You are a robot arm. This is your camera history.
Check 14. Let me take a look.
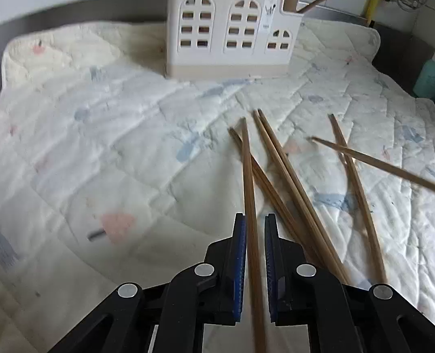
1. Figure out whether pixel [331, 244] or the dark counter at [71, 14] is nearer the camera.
pixel [331, 244]
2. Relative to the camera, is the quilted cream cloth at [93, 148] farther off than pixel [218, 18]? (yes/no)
no
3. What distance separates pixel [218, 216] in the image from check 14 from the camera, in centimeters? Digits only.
18.4
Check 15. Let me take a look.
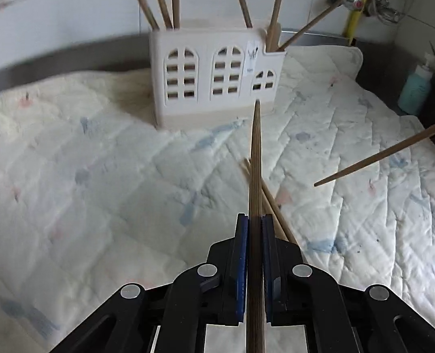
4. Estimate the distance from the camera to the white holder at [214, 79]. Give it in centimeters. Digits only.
31.0
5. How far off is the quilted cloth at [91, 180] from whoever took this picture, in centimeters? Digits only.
27.4
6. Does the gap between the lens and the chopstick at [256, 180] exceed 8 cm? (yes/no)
yes
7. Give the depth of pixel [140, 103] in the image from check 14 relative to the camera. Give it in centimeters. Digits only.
27.7
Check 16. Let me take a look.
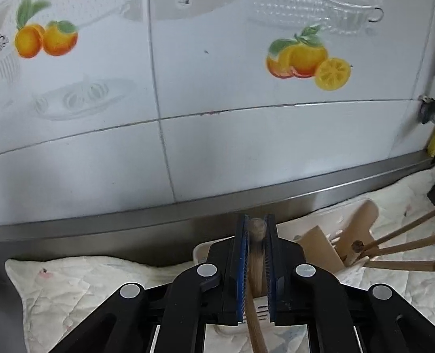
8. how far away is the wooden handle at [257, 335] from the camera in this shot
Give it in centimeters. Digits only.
10.1
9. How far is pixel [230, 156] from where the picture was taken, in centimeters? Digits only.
26.4
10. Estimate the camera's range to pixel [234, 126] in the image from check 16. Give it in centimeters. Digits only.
24.0
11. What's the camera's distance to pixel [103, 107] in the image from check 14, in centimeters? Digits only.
26.7
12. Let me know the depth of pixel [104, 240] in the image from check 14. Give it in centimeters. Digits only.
16.2
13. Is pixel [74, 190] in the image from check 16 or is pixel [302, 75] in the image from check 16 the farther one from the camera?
pixel [74, 190] in the image from check 16
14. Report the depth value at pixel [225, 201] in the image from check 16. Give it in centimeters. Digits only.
29.4
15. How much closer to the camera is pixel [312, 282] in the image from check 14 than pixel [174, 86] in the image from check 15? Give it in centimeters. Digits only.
23.2
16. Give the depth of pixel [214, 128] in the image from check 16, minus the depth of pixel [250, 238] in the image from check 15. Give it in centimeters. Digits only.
12.5
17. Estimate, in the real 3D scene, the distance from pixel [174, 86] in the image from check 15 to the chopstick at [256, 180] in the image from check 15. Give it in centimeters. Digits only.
21.3
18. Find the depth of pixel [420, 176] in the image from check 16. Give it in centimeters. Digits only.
33.3
